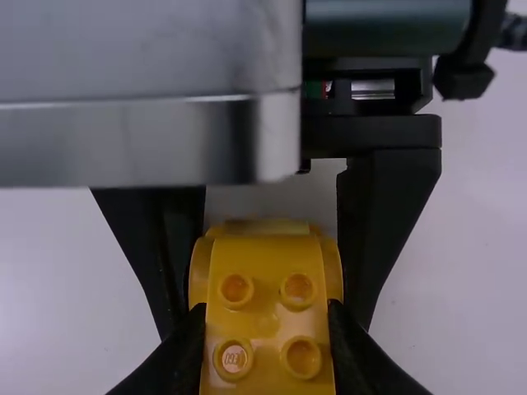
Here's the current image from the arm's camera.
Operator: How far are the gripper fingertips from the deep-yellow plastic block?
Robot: ~1.8 cm.
